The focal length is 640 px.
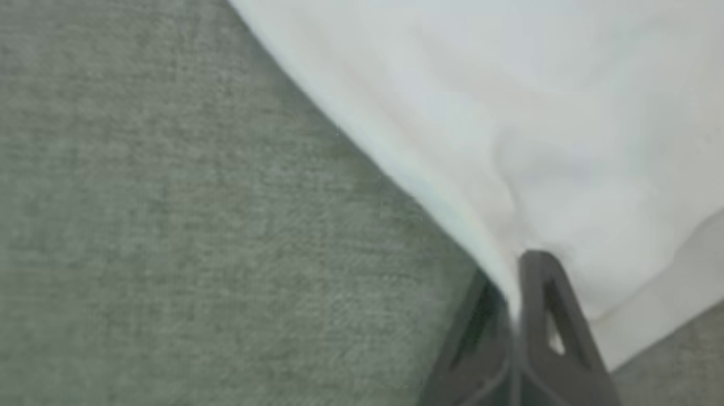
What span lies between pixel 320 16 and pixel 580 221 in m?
0.06

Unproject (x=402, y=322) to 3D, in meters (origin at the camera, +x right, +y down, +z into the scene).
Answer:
(0.006, 0.018, 0.097)

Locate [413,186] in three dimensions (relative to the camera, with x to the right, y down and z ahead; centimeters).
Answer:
(0.8, -0.3, 10.3)

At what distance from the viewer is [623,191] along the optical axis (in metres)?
0.10

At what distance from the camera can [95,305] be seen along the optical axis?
0.309ft

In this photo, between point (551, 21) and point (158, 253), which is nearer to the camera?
point (158, 253)

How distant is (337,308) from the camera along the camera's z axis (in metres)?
0.10

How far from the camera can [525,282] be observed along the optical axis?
0.09 m

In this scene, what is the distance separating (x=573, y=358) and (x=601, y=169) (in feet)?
0.13

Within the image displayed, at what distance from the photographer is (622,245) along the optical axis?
4.00 inches

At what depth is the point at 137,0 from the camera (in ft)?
0.37

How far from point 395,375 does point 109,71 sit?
6.2 centimetres

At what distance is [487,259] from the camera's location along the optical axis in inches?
3.79

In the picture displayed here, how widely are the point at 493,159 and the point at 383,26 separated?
3.1 centimetres

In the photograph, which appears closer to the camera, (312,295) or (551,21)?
(312,295)

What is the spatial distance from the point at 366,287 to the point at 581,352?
34 mm

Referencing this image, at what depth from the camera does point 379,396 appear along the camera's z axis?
0.306 feet

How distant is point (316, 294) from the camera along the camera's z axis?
0.10 m

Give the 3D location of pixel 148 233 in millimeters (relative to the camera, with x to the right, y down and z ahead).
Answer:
(-29, 5, 98)

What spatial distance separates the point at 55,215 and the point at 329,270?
0.04 m
